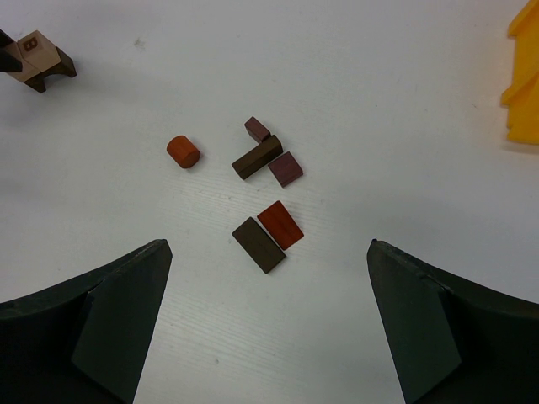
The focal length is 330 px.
- Is 'go right' good advice for getting the gripper to the orange cylinder at (182, 151), judging by the camera view?
A) no
B) yes
- A
- If the gripper pulled the orange cylinder at (182, 151) sideways toward itself, which way would the orange cylinder at (182, 151) slide, right or left, from the camera's view?
A) left
B) right
- B
